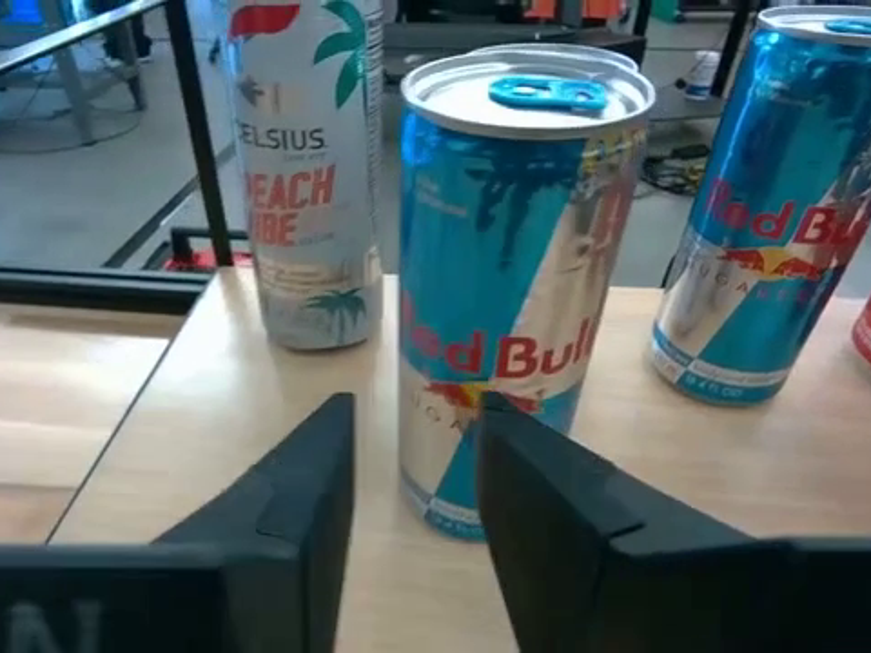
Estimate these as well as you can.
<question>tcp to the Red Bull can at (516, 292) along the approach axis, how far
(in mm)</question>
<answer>That'd be 27 mm.</answer>
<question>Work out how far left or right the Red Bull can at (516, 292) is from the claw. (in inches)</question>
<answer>Roughly 0.8 in to the right.</answer>
